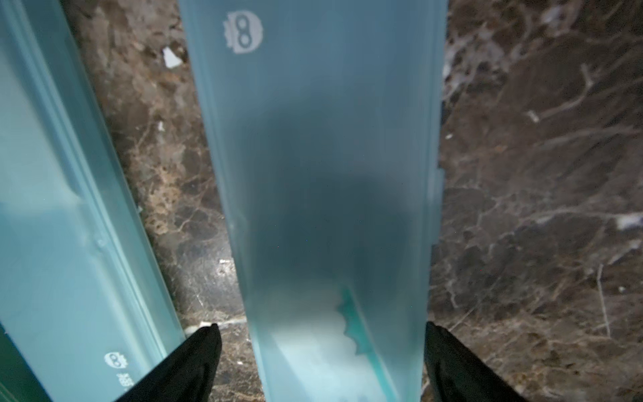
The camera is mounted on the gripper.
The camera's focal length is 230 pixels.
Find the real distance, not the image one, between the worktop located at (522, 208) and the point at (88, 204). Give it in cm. 17.9
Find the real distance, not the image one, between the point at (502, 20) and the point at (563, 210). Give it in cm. 7.1
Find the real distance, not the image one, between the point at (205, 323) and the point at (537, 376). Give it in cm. 17.5
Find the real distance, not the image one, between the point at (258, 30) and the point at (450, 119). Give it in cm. 7.4
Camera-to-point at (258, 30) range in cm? 7.7
